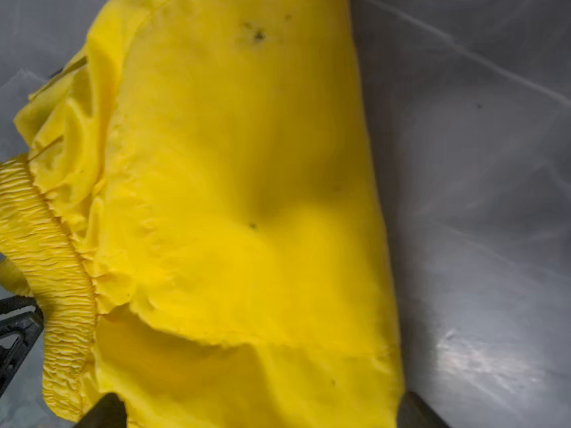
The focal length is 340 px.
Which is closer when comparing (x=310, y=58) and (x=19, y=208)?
(x=310, y=58)

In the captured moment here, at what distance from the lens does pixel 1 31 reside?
297mm

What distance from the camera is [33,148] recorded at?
0.192 metres

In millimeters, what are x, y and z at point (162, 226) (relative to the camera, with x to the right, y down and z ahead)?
(-55, 5, 149)

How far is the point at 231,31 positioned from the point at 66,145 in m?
0.122

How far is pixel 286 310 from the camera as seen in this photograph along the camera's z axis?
139mm

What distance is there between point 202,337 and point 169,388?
2.9 cm

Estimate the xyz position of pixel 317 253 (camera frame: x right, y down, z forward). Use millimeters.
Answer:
(11, 13, 126)

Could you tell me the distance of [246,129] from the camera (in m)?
0.123

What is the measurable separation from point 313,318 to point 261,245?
0.111 ft

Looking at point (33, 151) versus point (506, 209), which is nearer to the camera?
point (506, 209)

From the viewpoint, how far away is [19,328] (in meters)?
0.219

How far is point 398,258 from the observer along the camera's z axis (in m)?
0.154

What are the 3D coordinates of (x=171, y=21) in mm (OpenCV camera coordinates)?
(-43, -68, 125)

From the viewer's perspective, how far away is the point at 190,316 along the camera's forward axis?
0.167 m

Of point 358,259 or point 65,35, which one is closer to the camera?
point 358,259

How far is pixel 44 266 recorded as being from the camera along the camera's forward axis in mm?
218

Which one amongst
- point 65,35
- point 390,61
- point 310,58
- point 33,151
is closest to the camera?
point 310,58

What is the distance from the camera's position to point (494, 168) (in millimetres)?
131

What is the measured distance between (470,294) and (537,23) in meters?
0.092

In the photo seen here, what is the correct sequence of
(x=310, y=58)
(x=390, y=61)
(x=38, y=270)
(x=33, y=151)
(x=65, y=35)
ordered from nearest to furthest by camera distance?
1. (x=310, y=58)
2. (x=390, y=61)
3. (x=33, y=151)
4. (x=38, y=270)
5. (x=65, y=35)

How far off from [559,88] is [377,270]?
0.080 m

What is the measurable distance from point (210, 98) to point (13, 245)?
0.187 metres
